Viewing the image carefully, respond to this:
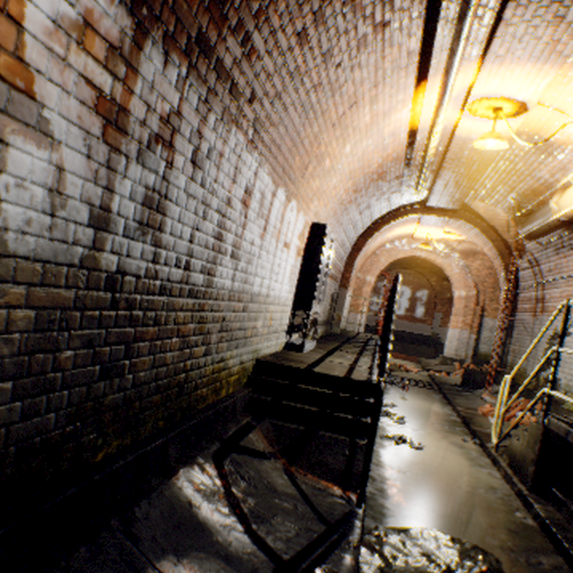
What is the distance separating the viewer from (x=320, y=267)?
7.63m

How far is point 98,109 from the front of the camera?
2.15 metres

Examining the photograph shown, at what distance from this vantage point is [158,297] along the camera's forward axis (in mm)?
3055

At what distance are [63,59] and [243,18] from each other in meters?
1.68

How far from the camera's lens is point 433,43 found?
5.77 metres

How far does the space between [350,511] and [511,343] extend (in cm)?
1060

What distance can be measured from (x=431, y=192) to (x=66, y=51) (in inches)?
446

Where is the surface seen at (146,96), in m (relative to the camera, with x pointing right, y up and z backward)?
(-0.68, 0.91, -2.50)

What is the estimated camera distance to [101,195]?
228cm

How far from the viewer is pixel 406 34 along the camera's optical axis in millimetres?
5361

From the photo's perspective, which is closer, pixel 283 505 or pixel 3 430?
pixel 3 430

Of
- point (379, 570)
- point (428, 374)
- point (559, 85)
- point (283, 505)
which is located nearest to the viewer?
point (379, 570)

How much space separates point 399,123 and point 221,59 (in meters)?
5.08

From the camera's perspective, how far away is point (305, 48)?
4303mm

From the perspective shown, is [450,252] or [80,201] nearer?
[80,201]

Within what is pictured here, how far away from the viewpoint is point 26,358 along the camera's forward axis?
1.94m

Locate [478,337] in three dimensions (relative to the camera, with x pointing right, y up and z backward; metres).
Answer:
(7.19, -2.00, -19.79)

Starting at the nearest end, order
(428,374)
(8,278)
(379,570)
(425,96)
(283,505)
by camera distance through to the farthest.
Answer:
(8,278), (379,570), (283,505), (425,96), (428,374)

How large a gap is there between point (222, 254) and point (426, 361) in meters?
18.7

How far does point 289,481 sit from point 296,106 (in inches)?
133

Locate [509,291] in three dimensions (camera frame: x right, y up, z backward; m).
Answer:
(5.28, -0.16, -12.60)

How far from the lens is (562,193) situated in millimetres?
7859

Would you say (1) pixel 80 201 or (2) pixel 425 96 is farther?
(2) pixel 425 96
